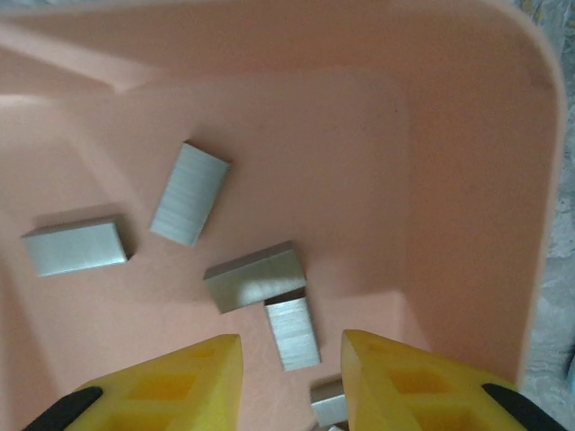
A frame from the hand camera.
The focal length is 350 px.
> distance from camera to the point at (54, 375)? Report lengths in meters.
0.114 meters
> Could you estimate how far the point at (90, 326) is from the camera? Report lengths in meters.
0.108 meters
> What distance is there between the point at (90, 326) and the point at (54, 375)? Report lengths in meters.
0.025 meters
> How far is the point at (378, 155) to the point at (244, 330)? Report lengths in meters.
0.067 meters
